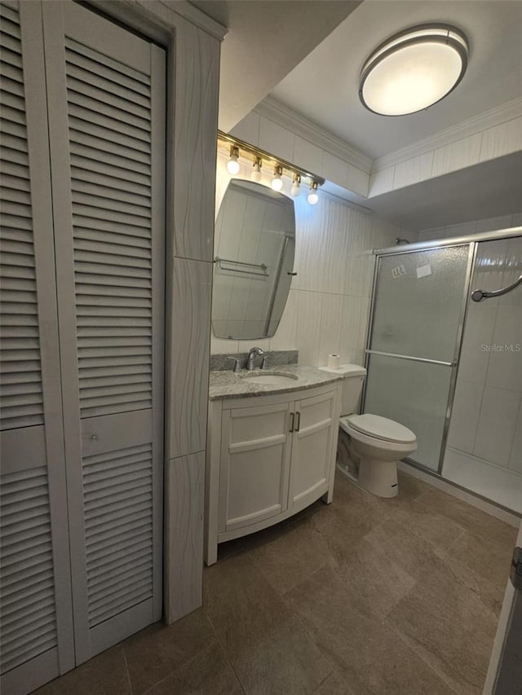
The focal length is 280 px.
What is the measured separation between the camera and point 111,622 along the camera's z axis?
0.96 meters

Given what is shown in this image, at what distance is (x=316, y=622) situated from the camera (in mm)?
1104

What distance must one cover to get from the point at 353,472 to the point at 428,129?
2.32 meters

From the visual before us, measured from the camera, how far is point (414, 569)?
1.36 meters

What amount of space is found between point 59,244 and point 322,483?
1730mm

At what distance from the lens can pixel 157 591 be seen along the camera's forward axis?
1.05 meters

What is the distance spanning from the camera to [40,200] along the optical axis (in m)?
0.69

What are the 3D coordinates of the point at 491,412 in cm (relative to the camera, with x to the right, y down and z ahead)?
(196, 56, 235)

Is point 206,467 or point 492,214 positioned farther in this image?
point 492,214

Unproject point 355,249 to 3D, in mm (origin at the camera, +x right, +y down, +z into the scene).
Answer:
(796, -827, 2328)

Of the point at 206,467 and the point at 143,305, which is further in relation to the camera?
the point at 206,467

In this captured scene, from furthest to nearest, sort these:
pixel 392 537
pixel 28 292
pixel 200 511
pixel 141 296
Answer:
pixel 392 537 → pixel 200 511 → pixel 141 296 → pixel 28 292

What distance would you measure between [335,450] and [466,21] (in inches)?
79.5

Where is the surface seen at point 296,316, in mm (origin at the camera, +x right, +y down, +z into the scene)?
(263, -230, 2043)

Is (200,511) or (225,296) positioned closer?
(200,511)

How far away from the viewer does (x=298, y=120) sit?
5.29 ft

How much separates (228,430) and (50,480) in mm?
645

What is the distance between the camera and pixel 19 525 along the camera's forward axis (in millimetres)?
772

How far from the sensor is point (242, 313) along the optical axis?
5.85 ft

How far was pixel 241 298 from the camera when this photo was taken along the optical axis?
1.76m

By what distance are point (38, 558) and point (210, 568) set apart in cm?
79

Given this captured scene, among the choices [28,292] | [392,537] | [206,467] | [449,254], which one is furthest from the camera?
[449,254]

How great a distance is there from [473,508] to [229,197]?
2538 millimetres
